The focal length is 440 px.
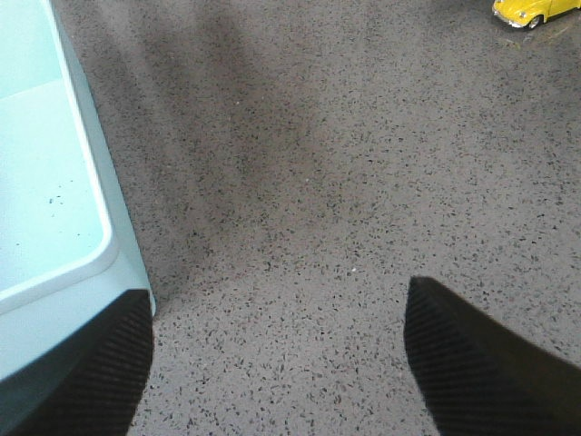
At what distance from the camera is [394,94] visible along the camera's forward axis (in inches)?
16.02

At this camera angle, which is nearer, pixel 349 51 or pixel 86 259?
pixel 86 259

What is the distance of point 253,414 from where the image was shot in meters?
0.263

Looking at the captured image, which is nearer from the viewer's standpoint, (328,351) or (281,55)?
(328,351)

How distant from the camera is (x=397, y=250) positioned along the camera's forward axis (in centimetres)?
31.7

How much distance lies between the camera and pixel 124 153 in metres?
0.397

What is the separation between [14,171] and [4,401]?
0.384m

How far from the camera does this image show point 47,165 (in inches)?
15.41

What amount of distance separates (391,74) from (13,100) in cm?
37.2

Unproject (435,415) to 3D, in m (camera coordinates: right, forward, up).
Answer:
(0.031, 0.095, -0.046)

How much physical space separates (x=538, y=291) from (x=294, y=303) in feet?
0.519

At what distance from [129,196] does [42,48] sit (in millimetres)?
189

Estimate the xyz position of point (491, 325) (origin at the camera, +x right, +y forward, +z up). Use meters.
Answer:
(0.038, 0.086, -0.024)

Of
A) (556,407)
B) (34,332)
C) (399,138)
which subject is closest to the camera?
(556,407)

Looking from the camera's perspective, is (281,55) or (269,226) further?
(281,55)

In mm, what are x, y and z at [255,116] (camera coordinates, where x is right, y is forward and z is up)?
(-33, 410, 75)

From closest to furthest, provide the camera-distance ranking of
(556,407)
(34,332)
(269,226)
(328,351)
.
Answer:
(556,407) < (34,332) < (328,351) < (269,226)

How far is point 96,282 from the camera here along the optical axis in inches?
9.02

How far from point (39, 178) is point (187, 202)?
135mm

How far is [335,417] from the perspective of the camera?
0.846 feet

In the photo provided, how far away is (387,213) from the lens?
33.5 centimetres

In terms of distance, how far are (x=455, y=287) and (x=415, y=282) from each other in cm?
20.9

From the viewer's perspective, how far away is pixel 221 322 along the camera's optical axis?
0.297 metres
